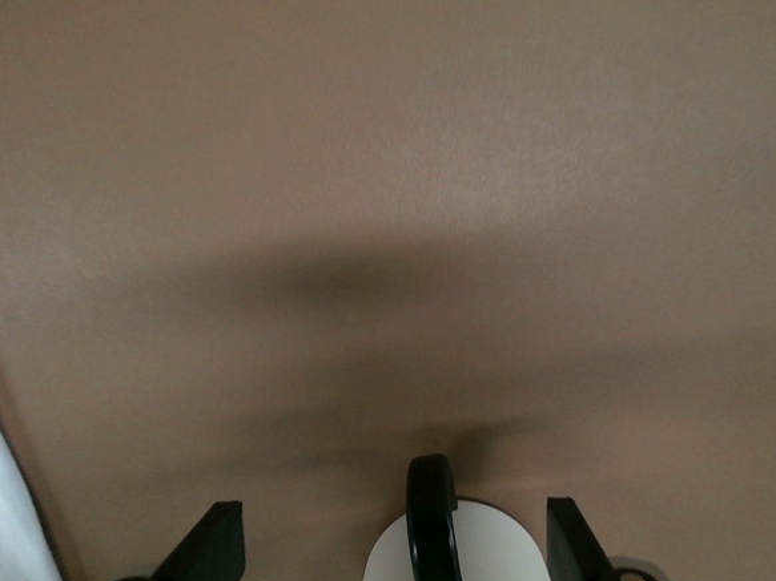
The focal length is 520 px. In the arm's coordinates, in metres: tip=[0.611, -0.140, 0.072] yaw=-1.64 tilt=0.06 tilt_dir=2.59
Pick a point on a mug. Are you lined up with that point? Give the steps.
Mug: at (499, 573)
Where the gripper would land: (409, 420)
Error right in the picture ≈ 0.036 m
Error up in the picture ≈ -0.041 m
Picture right, in the arm's axes = (cos(yaw), sin(yaw)) = (cos(-1.64), sin(-1.64)) = (-0.069, -0.998)
Picture up, in the arm's axes = (-sin(yaw), cos(yaw)) = (0.998, -0.069)
Move = error right × picture right + error up × picture up = 0.036 × (-0.069, -0.998) + (-0.041) × (0.998, -0.069) = (-0.043, -0.033) m
Goal = tip + move = (0.611, -0.140) + (-0.043, -0.033) = (0.568, -0.173) m
Distance to move = √((-0.043)² + (-0.033)²) = 0.054 m
Lined up (within 0.02 m)? 0.054 ≥ 0.02, so no
